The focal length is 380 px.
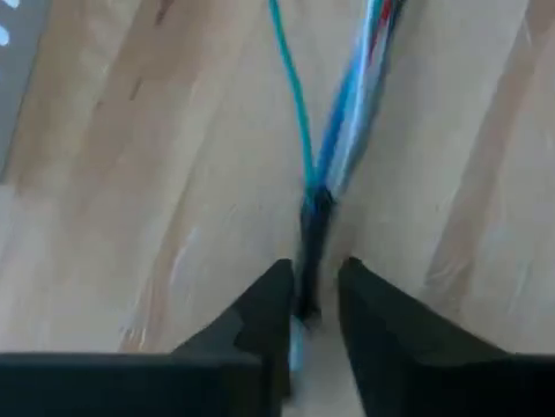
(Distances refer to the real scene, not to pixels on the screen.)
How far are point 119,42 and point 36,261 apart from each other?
8.8 cm

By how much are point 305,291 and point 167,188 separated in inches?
2.44

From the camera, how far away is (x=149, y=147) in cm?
13.9

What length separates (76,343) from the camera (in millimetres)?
134

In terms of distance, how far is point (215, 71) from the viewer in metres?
0.140

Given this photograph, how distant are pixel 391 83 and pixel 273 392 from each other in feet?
0.368

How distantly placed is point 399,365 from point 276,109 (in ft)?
0.324

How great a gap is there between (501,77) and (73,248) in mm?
167

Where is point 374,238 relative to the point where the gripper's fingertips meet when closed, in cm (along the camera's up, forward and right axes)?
(1.0, 2.1, 2.3)

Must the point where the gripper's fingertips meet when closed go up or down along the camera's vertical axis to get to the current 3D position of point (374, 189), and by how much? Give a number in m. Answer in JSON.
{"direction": "up", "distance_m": 0.027}

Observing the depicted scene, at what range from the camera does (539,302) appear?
0.125 m

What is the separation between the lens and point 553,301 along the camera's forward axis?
0.125 meters

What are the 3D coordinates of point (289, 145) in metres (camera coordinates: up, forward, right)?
(0.023, 0.136, 0.004)

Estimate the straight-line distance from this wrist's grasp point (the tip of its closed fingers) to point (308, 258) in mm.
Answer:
15

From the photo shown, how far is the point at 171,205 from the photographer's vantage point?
136mm

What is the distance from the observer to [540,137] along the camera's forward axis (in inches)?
5.13

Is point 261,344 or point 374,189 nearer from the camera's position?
point 261,344

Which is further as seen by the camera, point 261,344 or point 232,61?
point 232,61

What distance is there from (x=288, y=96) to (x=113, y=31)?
0.239 ft

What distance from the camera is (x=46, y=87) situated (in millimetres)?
144

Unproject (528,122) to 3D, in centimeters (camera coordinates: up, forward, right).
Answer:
(3.0, 13.1, 8.9)

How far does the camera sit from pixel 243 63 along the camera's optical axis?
14.0 centimetres

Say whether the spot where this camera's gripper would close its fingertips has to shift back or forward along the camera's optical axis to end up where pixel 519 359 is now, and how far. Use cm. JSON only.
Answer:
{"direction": "back", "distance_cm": 7.2}

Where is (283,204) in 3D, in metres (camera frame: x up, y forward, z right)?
(0.001, 0.134, 0.002)
